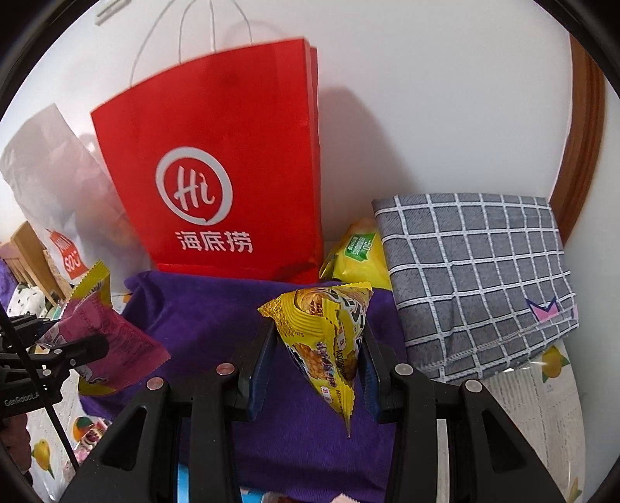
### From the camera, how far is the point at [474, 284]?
Approximately 0.235 m

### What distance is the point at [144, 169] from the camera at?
Approximately 0.174 m

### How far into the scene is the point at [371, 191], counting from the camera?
Approximately 0.324 m

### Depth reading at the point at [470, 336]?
Approximately 0.200 m

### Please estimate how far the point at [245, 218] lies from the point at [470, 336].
Approximately 0.255 m

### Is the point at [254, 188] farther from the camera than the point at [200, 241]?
No

